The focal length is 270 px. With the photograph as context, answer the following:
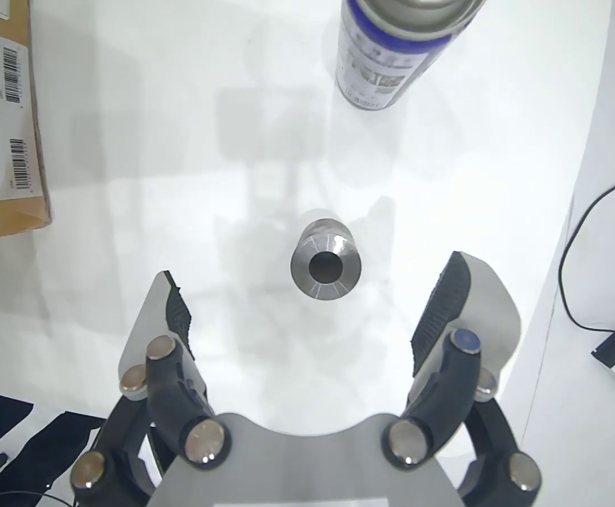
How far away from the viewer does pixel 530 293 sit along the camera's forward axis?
0.184m

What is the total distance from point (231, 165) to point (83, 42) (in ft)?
0.410

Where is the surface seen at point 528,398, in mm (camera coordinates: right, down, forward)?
(727, 484, 843)

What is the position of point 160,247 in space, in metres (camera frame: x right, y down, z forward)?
(-0.107, -0.003, 0.198)

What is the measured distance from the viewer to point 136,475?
0.223ft

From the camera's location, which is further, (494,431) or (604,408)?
(604,408)

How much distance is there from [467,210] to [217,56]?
0.606ft

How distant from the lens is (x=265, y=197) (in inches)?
7.10

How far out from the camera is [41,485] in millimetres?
647

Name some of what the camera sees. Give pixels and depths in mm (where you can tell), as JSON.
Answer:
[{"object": "blue-banded spray can", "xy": [412, 20], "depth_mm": 66}, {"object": "hollow steel cylinder", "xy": [326, 266]}]

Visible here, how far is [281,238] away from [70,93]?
6.78 inches

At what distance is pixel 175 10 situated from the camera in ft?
0.493

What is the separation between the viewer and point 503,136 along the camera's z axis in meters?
0.155

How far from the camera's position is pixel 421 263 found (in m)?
0.185

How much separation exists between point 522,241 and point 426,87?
12.1cm

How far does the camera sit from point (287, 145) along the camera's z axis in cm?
16.9

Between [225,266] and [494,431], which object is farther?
[225,266]

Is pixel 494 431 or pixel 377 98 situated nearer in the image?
pixel 494 431
